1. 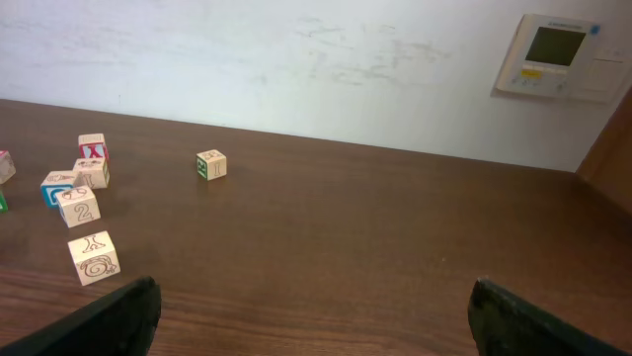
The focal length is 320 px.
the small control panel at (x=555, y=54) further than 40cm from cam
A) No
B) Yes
B)
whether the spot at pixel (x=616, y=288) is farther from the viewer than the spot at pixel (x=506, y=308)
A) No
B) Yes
B)
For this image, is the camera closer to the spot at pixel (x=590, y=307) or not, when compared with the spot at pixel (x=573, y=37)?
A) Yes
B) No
A)
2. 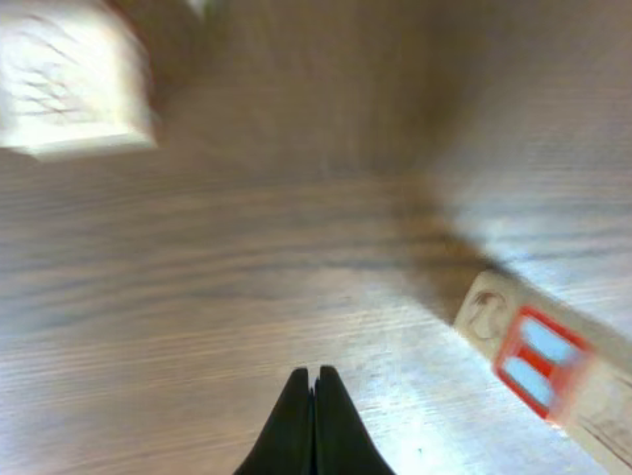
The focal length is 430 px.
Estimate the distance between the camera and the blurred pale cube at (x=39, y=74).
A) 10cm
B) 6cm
A)
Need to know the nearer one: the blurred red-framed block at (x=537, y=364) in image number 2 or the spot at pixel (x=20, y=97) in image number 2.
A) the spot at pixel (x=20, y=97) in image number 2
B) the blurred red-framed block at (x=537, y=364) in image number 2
A)
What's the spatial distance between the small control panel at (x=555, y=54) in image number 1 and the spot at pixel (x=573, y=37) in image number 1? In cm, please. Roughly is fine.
3cm
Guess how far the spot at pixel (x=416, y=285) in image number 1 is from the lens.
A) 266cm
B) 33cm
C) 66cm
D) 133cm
B)
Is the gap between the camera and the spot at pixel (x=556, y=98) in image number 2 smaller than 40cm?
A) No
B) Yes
B)
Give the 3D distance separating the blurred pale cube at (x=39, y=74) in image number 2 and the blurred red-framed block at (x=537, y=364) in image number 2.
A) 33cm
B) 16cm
B)
